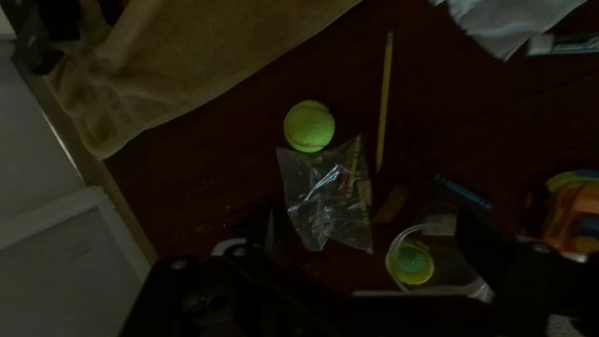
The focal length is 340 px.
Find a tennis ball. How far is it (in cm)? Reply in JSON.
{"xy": [309, 126], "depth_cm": 40.4}
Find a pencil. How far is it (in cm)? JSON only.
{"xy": [384, 103], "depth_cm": 42.0}
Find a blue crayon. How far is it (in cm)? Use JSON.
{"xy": [463, 191], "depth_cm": 41.5}
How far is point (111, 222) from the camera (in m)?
1.868
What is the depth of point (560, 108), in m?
0.353
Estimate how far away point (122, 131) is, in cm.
60.5
